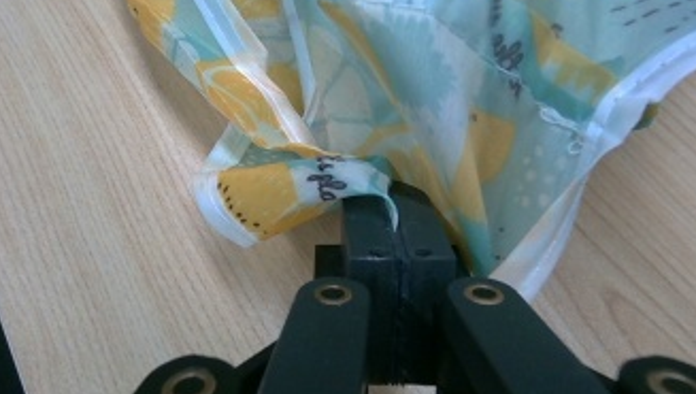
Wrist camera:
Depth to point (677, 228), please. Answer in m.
Around 0.130m.

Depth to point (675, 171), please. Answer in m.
Around 0.136m.

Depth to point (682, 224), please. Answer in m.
Around 0.130m.

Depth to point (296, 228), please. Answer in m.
Around 0.110m.

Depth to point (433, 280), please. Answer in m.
Around 0.079m.

